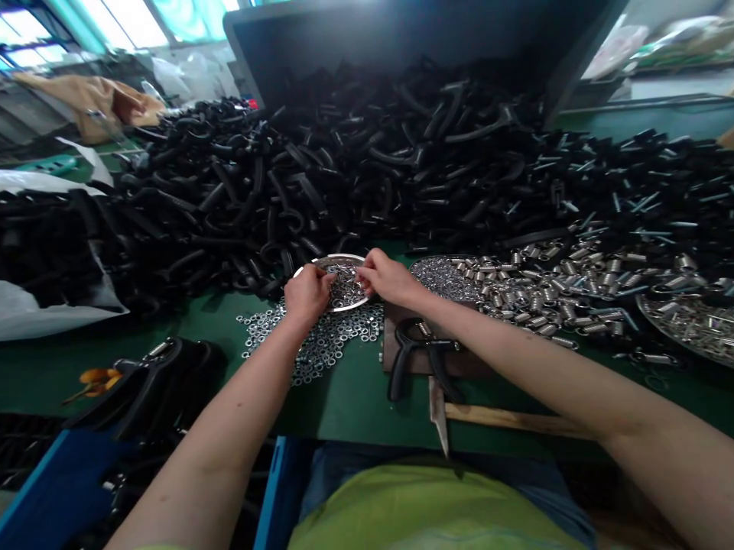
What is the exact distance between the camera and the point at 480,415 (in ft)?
1.007

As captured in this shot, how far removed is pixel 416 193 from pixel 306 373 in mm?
424

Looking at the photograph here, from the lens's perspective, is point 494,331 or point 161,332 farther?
point 161,332

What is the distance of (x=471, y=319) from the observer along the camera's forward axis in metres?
0.267

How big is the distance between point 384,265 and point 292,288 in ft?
0.485

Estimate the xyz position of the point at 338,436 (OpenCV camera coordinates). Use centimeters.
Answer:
(-3.8, 27.7, 30.6)

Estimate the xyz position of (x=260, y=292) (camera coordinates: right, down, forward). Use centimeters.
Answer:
(-20.9, 4.6, 45.4)

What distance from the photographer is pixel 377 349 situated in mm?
383

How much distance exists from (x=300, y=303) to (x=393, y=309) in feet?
0.524

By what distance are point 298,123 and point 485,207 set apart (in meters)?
0.421

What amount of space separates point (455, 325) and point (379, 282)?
111 millimetres

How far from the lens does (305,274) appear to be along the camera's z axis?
364 millimetres

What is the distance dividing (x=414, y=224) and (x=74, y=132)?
7.591 ft

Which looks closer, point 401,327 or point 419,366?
point 419,366

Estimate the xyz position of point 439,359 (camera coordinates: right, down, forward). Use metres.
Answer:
(0.098, 0.155, 0.337)

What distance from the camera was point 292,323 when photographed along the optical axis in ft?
1.032

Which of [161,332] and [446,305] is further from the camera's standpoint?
[161,332]

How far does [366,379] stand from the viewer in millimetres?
352

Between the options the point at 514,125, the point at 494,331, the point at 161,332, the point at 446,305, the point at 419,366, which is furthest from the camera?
the point at 161,332

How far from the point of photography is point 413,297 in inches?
11.65

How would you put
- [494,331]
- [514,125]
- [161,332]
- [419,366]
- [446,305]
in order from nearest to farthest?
1. [494,331]
2. [446,305]
3. [419,366]
4. [514,125]
5. [161,332]

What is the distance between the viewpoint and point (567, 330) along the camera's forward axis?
39.0 cm

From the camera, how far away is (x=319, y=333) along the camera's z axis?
0.394 meters
